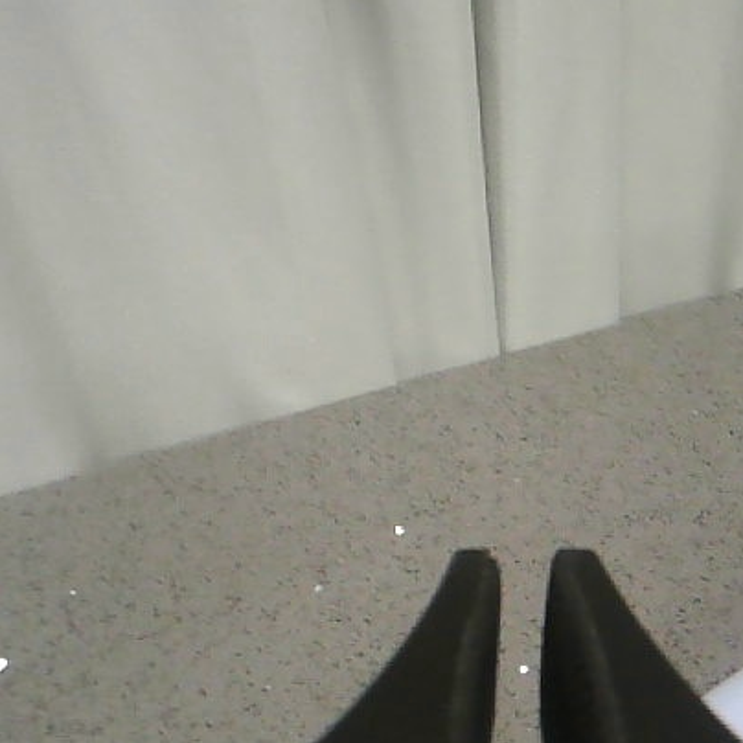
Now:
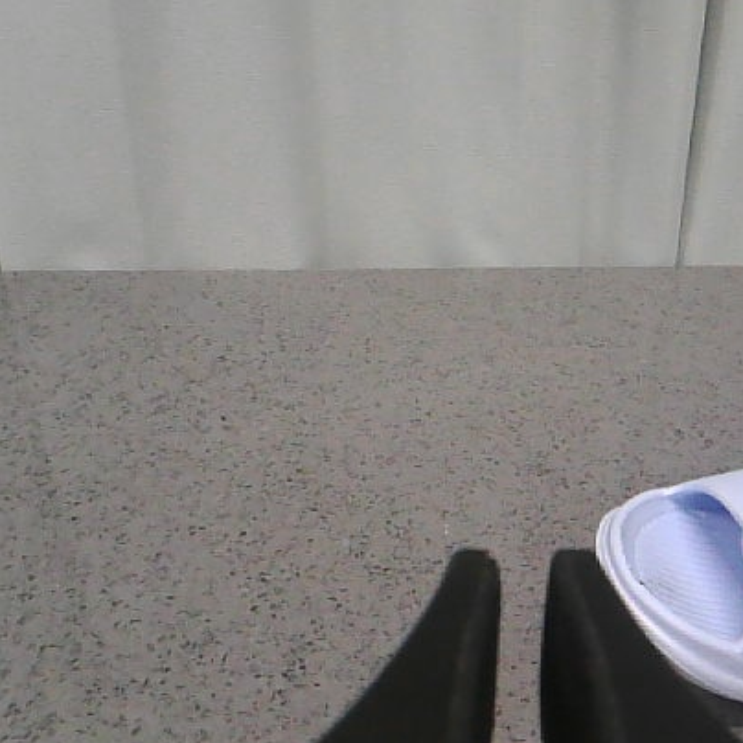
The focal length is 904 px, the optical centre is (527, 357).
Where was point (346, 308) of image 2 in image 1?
[139, 530]
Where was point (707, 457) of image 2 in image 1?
hidden
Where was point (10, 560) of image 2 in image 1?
out of view
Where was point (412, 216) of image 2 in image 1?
[195, 384]
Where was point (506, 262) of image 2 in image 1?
[316, 400]
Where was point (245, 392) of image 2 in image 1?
[37, 719]
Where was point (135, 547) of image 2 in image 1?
out of view
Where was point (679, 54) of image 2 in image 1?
[462, 158]
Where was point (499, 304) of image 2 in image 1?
[318, 472]
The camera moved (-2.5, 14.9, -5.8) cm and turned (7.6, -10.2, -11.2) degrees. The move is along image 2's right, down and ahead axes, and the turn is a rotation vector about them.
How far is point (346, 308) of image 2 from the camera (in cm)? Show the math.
Match in image 1: (139, 530)
Lens distortion: small
With the camera's turn undone = (139, 530) rotated by (-7.6, 10.2, 11.2) degrees = (273, 581)
Shift in y = 581 − 308 = 273 px
Pixels from centre = 581 − 357 = 224 px
Depth = (focal length × move down − pixels from centre × move ahead) ÷ shift = (904 × 14.9 − 224 × (-5.8)) ÷ 273 = (13469.6 − (-1299.2)) ÷ 273 = 14768.8 ÷ 273 = 54.1 cm
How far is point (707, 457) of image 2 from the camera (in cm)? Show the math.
Match in image 1: hidden, so can't triangulate
Depth by eye ≈ 43.5 cm
